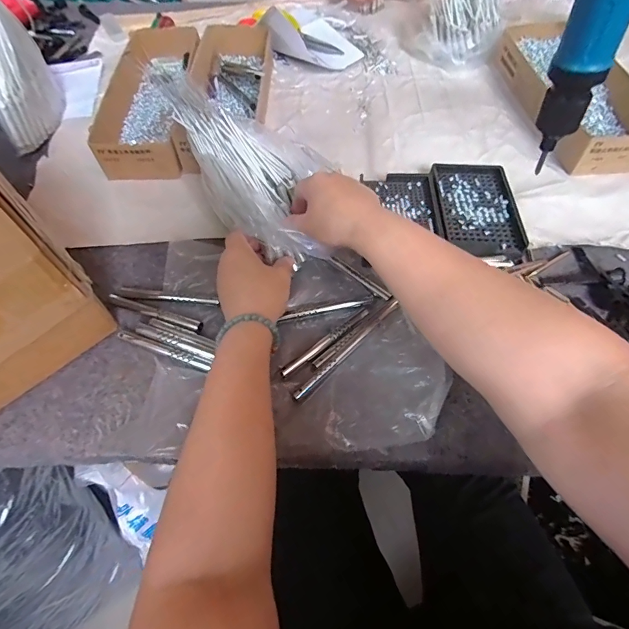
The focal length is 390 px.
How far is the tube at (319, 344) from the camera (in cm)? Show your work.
Endpoints: (280, 377), (368, 311)
True span ~ 11.0 cm
Span in the image = sqrt((368 - 280)**2 + (377 - 311)**2) = 110 px
Distance = focal length * true span / span in the image = 390 * 11.0 / 110 = 39.0 cm
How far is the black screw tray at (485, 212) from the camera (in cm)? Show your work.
Endpoints: (433, 165), (525, 254)
True span ~ 15.1 cm
Span in the image = sqrt((525 - 433)**2 + (254 - 165)**2) = 128 px
Distance = focal length * true span / span in the image = 390 * 15.1 / 128 = 46.0 cm
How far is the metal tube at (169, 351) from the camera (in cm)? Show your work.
Endpoints: (118, 332), (210, 368)
True span ~ 9.7 cm
Span in the image = sqrt((210 - 118)**2 + (368 - 332)**2) = 99 px
Distance = focal length * true span / span in the image = 390 * 9.7 / 99 = 38.2 cm
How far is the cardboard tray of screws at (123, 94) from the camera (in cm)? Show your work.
Endpoints: (144, 28), (144, 180)
True span ~ 22.2 cm
Span in the image = 180 - 28 = 152 px
Distance = focal length * true span / span in the image = 390 * 22.2 / 152 = 57.0 cm
